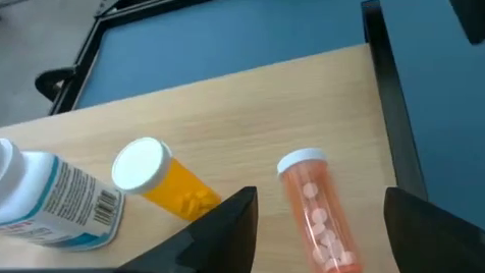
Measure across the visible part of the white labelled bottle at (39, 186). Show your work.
Physical size ≈ 4.7 cm
Endpoints: (27, 240), (48, 153)
Size in the image = √((48 - 27)² + (240 - 153)²) = 89 px
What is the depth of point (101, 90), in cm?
53.3
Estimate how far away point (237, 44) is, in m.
0.49
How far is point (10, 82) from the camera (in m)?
2.35
